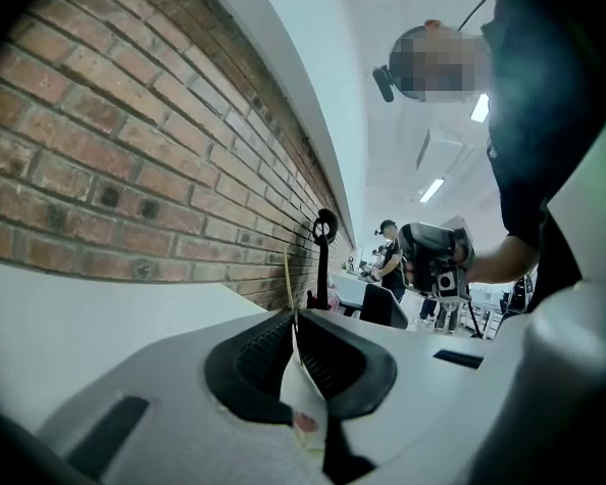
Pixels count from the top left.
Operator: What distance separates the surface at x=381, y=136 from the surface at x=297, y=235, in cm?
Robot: Approximately 256.0 cm.
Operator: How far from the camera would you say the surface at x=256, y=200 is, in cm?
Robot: That's 47.1 cm.
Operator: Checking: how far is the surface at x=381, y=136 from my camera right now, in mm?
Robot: Close to 2121 mm.
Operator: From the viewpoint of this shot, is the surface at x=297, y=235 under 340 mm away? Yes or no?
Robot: No.
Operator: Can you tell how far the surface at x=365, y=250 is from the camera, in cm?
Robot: It's 501.7 cm away.
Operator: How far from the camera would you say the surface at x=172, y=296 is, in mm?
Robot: The surface at x=172, y=296 sits about 243 mm away.
